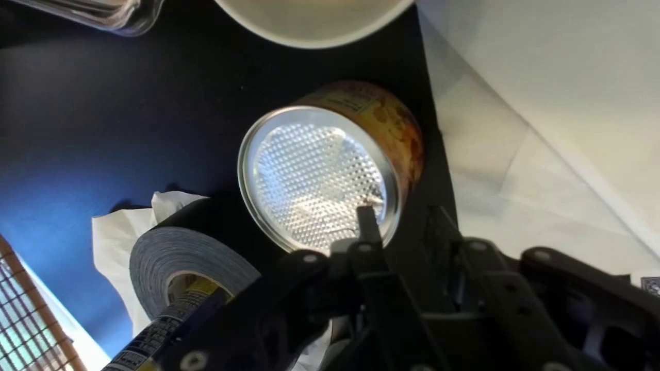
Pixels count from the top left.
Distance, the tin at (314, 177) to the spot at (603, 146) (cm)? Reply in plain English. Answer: Approximately 13.9 centimetres.
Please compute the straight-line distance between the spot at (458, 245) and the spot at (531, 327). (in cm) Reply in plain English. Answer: roughly 5.2 centimetres
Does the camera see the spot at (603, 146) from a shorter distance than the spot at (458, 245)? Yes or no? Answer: No
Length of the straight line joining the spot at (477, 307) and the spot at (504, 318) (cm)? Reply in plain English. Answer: Straight line: 2.1 centimetres.
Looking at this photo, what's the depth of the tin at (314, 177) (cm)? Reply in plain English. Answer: That's 17.5 centimetres.
